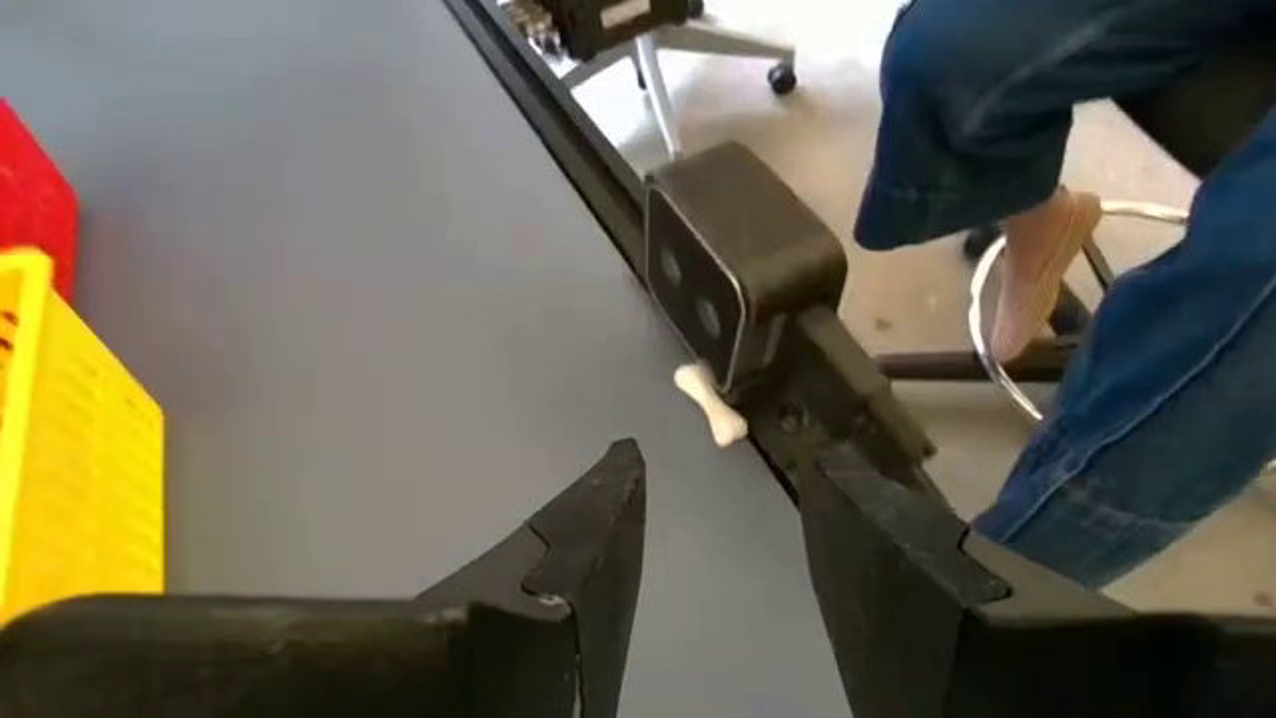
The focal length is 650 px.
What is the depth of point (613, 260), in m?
0.21
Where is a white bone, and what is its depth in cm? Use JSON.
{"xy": [706, 403], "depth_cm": 17.0}
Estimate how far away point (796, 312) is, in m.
0.13
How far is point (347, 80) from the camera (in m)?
0.27
